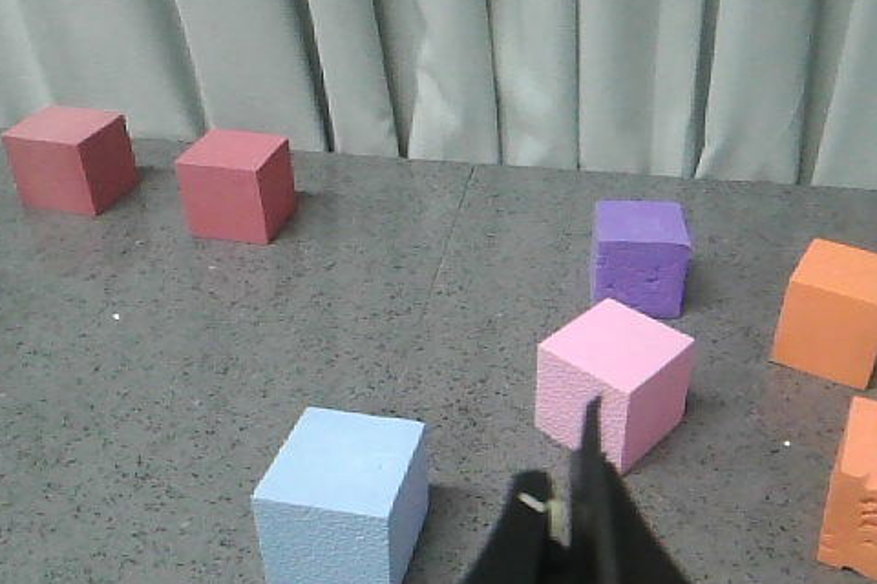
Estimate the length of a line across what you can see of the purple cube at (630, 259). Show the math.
Physical size ≈ 6.1 cm
Opposite edges: (594, 259), (689, 259)
Apparent size = 689 − 594 = 95 px
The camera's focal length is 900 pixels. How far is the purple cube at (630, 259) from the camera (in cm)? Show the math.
Distance = focal length × physical size / apparent size = 900 × 6.1 / 95 = 57.8 cm
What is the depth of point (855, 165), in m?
0.766
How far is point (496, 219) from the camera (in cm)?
70.7
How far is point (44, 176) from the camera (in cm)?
66.9
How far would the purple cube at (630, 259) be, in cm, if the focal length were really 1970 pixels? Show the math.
Distance = focal length × physical size / apparent size = 1970 × 6.1 / 95 = 126.5 cm
